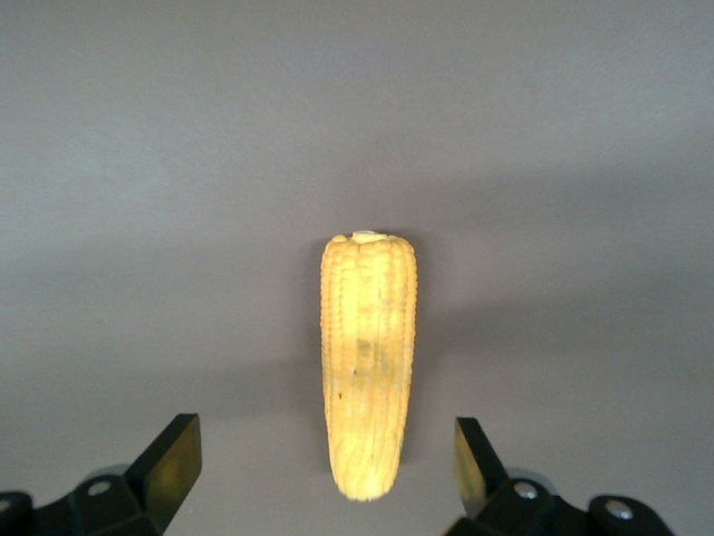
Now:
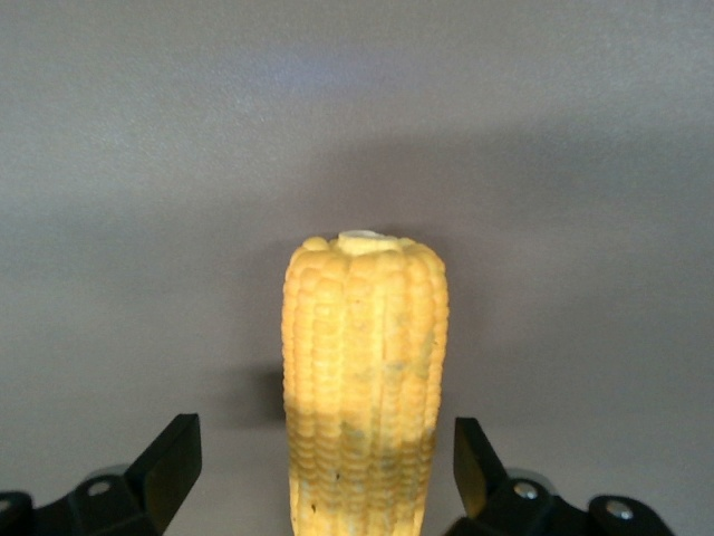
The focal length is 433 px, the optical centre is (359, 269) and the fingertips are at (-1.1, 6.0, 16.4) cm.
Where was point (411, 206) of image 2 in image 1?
[395, 216]
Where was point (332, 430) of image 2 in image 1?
[351, 343]
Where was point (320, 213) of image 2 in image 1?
[340, 222]
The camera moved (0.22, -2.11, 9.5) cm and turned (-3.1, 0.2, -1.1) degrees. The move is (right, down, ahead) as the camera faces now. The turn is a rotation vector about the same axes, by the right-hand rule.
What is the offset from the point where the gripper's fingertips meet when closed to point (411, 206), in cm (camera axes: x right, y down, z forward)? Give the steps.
Same point in image 1: (395, 216)
Lens distortion: small
Corrected for the turn = (395, 216) rotated by (3.1, -0.2, 1.1) degrees = (395, 193)
Disparity in x = 395 − 411 = -16 px
Pixels from centre = 395 − 359 = 36 px
Depth = (focal length × move right − pixels from centre × move ahead) / disparity = (433 × 0.22 − 36 × 9.5) / (-16) = (95.26 − 342) / (-16) = -246.74 / (-16) = 15.4 cm
Right of the camera = (x − centre x) × depth / focal length = (411 − 359) × 15.4 / 433 = 1.8 cm
Down from the camera = (y − centre y) × depth / focal length = (206 − 269) × 15.4 / 433 = -2.2 cm
Offset = (right, down, depth) − fingertips = (1.8, -2.2, 15.4) − (-1.1, 6.0, 16.4) = (2.9, -8.2, -1.0) cm
Would the fingertips close on that exact spot? no
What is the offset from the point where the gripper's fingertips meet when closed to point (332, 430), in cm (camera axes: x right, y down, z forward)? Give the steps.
Same point in image 1: (351, 343)
Lens distortion: small
Corrected for the turn = (351, 343) rotated by (3.1, -0.2, 1.1) degrees = (348, 319)
Disparity in y = 319 − 430 = -111 px
Pixels from centre = 319 − 269 = 50 px
Depth = (focal length × move down − pixels from centre × move ahead) / disparity = (433 × (-2.11) − 50 × 9.5) / (-111) = (-913.63 − 475) / (-111) = -1388.63 / (-111) = 12.5 cm
Right of the camera = (x − centre x) × depth / focal length = (332 − 359) × 12.5 / 433 = -0.8 cm
Down from the camera = (y − centre y) × depth / focal length = (430 − 269) × 12.5 / 433 = 4.6 cm
Offset = (right, down, depth) − fingertips = (-0.8, 4.6, 12.5) − (-1.1, 6.0, 16.4) = (0.3, -1.4, -3.9) cm
Would the fingertips close on that exact spot? maybe
